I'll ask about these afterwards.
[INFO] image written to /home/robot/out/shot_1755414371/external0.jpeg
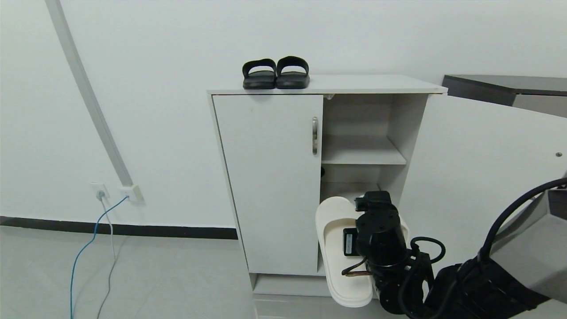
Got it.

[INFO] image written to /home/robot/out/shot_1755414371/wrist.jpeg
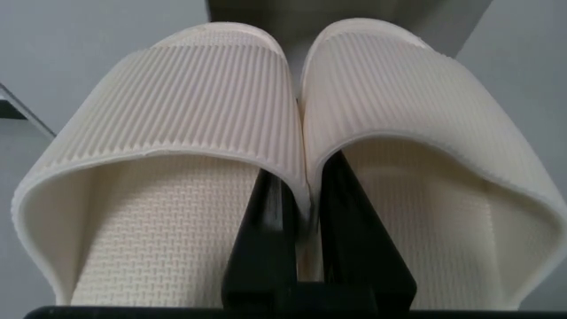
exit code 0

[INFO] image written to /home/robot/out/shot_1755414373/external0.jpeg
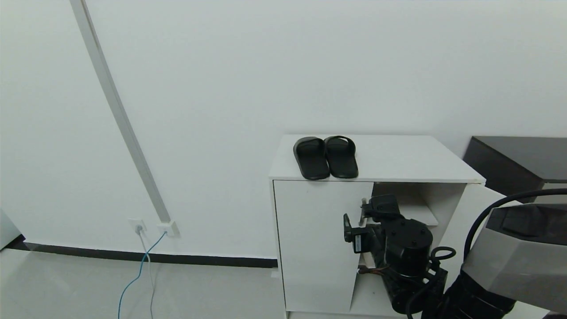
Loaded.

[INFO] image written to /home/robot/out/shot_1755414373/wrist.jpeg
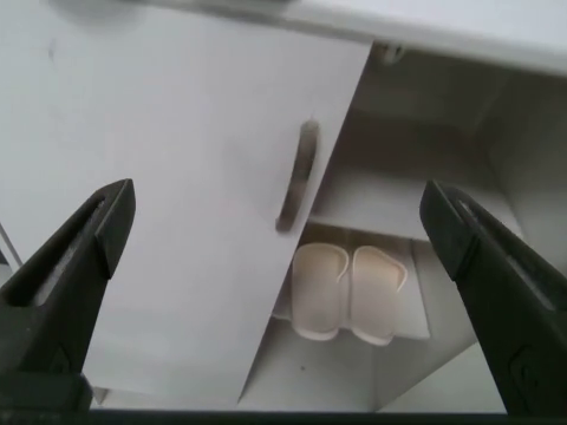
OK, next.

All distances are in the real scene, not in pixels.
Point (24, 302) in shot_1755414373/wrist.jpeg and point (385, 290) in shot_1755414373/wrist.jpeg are 52cm apart.
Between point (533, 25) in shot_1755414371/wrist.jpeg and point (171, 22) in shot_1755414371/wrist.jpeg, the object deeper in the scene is point (533, 25) in shot_1755414371/wrist.jpeg.
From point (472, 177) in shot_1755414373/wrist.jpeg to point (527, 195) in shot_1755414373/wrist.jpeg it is 6cm.
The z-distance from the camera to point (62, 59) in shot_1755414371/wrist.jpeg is 20cm.
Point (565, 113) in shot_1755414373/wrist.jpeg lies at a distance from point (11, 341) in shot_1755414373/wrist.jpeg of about 46cm.
